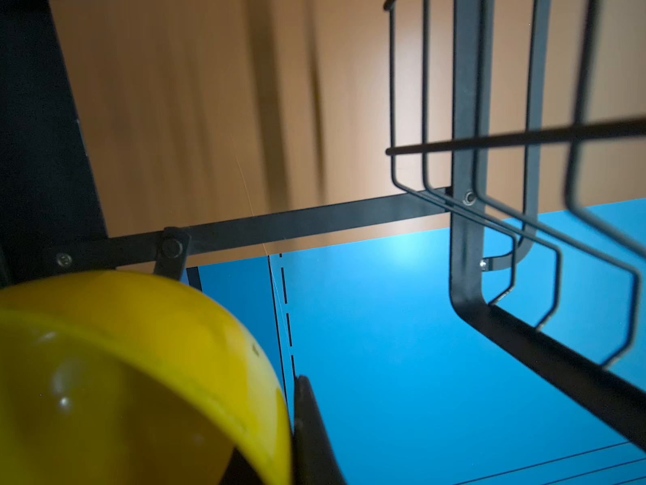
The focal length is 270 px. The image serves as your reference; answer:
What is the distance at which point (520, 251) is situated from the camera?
0.519 ft

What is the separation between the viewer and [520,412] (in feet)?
1.249

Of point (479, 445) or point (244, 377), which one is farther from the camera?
point (479, 445)

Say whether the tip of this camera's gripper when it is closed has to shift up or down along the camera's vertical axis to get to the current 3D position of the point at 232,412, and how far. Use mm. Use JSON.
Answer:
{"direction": "up", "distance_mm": 17}

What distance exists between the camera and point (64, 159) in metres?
0.096

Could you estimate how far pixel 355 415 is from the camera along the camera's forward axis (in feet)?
1.062

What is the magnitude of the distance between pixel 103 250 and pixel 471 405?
41.2 cm

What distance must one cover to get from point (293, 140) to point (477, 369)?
326 mm

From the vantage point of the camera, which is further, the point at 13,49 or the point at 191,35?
the point at 191,35

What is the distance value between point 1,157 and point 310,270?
216mm

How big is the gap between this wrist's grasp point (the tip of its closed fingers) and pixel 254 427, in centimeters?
4.1

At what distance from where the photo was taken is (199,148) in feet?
0.592

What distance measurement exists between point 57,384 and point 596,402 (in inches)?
7.04

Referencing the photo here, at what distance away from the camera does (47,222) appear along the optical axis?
99 mm

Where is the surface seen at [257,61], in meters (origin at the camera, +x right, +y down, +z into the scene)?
(-0.045, -0.115, 0.176)

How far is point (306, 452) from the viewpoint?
2.52 inches

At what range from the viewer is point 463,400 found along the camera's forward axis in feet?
1.166

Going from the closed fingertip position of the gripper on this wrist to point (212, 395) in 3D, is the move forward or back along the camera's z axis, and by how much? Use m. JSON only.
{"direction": "back", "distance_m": 0.043}

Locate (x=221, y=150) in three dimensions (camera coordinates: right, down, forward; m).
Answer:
(-0.073, -0.061, 0.184)

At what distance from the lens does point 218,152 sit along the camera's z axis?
18.4 cm

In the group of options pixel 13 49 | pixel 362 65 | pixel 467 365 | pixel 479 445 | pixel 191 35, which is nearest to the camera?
pixel 13 49

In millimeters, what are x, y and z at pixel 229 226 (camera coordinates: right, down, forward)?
(-42, -7, 116)

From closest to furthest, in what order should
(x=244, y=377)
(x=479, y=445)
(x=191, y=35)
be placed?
(x=244, y=377) → (x=191, y=35) → (x=479, y=445)

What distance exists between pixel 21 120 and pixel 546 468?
24.37 inches

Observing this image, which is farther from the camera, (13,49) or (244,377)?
(13,49)

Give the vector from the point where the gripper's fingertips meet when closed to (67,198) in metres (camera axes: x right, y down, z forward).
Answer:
(-0.092, -0.065, 0.004)

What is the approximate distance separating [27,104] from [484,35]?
187mm
